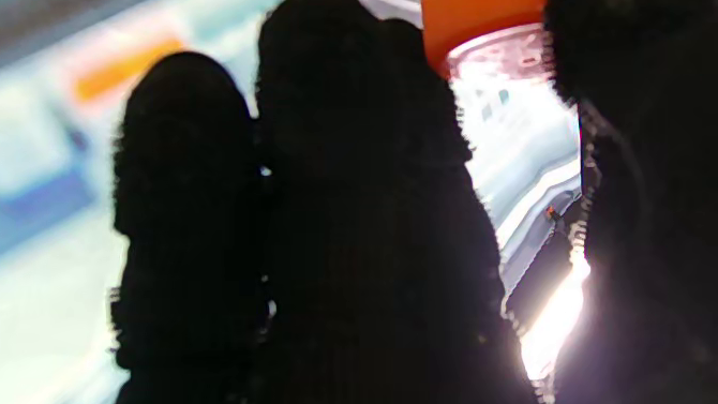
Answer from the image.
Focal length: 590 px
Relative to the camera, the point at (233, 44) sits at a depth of 701 millimeters.
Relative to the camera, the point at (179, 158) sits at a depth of 94 millimeters.
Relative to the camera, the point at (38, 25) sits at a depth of 561 millimeters.
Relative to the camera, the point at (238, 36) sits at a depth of 704 millimeters.
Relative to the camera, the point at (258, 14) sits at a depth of 726 millimeters.
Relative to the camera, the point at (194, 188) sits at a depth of 95 millimeters.
